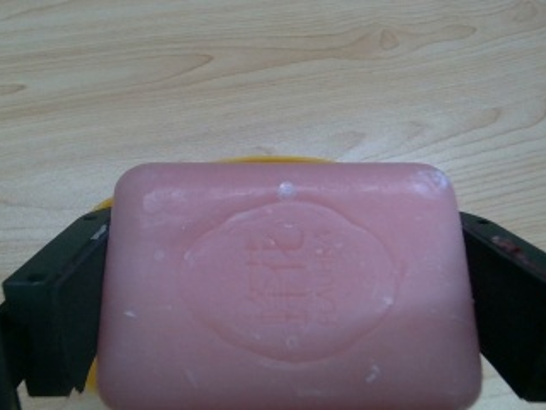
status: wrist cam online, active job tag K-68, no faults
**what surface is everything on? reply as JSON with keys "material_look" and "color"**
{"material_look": "wood grain", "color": "light tan"}

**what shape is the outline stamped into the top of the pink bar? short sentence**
The stamped outline is an oval.

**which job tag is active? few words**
Job tag K-68

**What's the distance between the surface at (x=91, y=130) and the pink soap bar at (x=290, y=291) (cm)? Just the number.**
15.2

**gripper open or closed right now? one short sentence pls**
The gripper is open, with its two jaws wide apart on either side of the pink bar.

